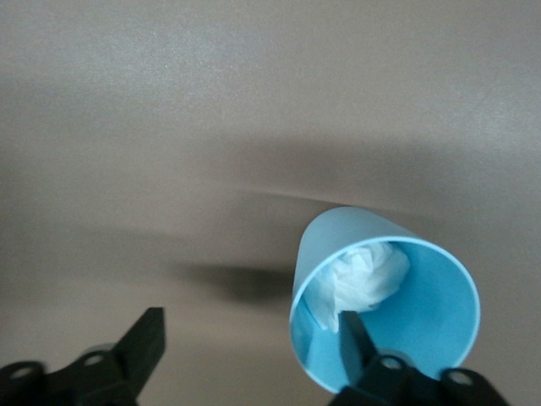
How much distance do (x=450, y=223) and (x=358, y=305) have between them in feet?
0.259

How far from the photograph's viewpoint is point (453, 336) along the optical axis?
143 millimetres

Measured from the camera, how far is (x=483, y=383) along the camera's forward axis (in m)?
0.096

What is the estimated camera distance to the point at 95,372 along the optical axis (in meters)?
0.100

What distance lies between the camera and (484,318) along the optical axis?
0.722ft

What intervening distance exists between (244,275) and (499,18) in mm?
203

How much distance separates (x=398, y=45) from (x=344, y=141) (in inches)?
2.27

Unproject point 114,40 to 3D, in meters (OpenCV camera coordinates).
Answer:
(-0.085, -0.090, 0.175)

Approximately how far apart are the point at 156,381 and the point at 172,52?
8.68 inches

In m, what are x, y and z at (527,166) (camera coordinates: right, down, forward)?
(0.151, -0.024, 0.192)

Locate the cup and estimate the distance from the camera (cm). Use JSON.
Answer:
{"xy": [423, 314], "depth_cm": 16.3}

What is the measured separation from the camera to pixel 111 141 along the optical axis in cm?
18.9

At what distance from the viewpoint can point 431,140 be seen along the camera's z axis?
188 millimetres

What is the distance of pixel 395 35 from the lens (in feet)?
0.570

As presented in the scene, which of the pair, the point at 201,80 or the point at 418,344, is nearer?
the point at 418,344

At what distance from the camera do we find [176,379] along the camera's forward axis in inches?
9.22

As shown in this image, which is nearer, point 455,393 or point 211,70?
point 455,393

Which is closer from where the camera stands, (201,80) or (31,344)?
(201,80)
